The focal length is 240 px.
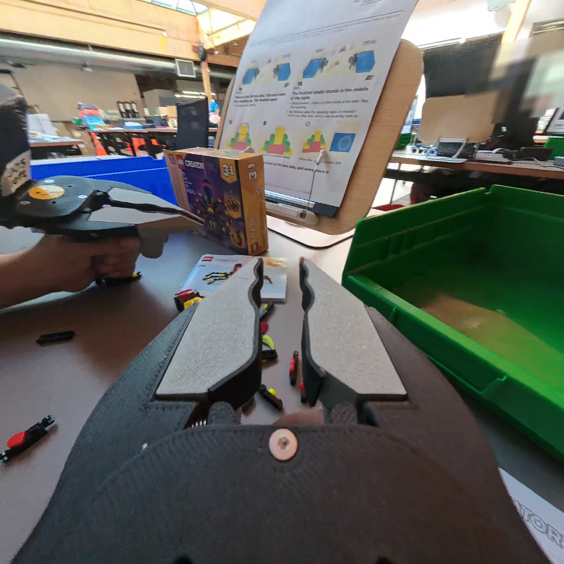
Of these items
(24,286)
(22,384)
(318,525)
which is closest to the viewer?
(318,525)

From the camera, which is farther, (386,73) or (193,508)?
(386,73)

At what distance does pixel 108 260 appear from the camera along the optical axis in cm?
26.7

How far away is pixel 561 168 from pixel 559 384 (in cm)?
146.6

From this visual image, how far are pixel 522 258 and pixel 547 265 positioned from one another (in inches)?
1.01

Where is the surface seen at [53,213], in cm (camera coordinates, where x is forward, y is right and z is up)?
(21.0, -20.2, 6.0)

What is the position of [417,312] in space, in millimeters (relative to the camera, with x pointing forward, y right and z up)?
(191, 109, -24)

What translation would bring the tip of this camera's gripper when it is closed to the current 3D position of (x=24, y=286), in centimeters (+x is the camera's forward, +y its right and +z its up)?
(9.5, -26.9, -1.9)

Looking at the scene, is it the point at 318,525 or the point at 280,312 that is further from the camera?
the point at 280,312

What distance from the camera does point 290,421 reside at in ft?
0.555

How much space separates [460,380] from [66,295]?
0.416 metres

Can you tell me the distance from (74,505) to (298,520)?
4.2 centimetres

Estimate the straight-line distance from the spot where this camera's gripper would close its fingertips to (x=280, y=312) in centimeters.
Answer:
12.6

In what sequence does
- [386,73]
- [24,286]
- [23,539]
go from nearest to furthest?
[23,539] < [24,286] < [386,73]

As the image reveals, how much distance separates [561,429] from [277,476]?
18.0cm

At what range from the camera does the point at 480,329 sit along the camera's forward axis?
24.3 centimetres

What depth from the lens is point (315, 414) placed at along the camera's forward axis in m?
0.172

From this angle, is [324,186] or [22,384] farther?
[324,186]

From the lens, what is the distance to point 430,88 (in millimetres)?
1233

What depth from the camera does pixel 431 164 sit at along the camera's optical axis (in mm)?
1289

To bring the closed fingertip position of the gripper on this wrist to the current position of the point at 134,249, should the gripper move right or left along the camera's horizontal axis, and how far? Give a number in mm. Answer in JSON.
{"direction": "left", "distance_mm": 165}

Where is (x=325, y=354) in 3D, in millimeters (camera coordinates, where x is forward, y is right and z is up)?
(75, 14, -23)

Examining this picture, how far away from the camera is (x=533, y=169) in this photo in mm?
1064

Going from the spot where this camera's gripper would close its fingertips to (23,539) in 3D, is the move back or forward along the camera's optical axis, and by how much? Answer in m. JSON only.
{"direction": "back", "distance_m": 0.030}

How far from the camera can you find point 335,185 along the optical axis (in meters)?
0.318

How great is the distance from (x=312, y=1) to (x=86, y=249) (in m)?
0.483

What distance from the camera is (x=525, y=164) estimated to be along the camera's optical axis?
1149 millimetres
